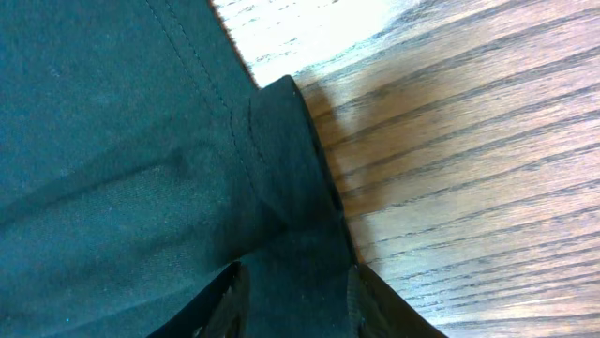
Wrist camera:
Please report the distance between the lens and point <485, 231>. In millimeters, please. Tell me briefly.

Point <485, 231> lies at roughly 110 mm from the camera.

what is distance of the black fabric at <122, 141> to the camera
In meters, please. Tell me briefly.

The black fabric at <122, 141> lies at roughly 0.120 m from the camera.

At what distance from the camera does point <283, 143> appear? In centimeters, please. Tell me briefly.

Point <283, 143> lies at roughly 11.0 cm from the camera.

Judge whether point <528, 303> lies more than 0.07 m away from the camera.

yes

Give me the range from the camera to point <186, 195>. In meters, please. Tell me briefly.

Looking through the camera, point <186, 195> is about 0.122 m away.

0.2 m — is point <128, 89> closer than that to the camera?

yes

